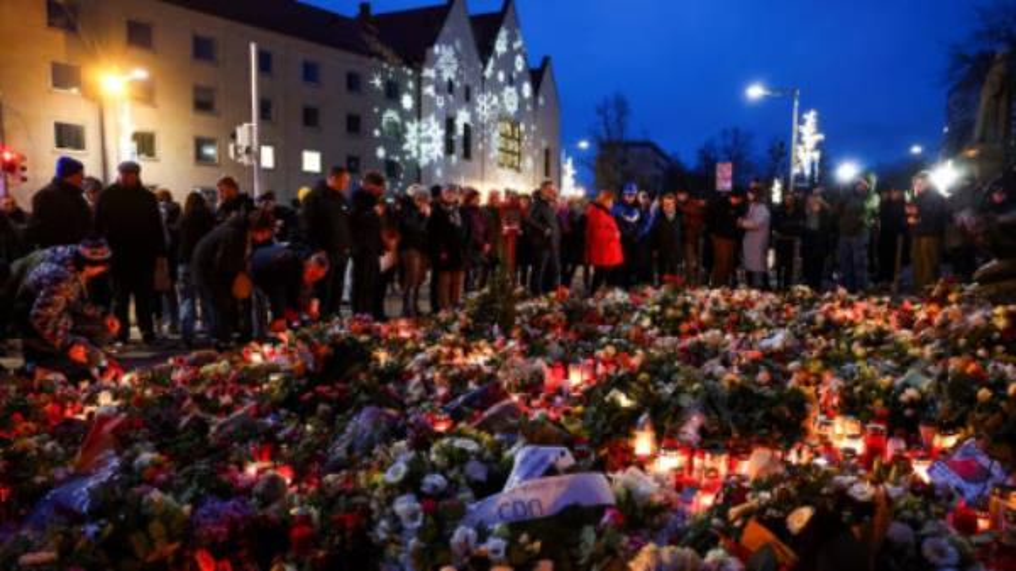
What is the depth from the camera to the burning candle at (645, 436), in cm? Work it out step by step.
Opposite edges: (641, 415), (647, 457)
True size across the line of sight ≈ 20.6 cm
Size in the image = √((647 - 641)² + (457 - 415)²) = 42 px
Focal length ≈ 810 px
Distance = focal length × true size / size in the image = 810 × 20.6 / 42 = 397.3 cm
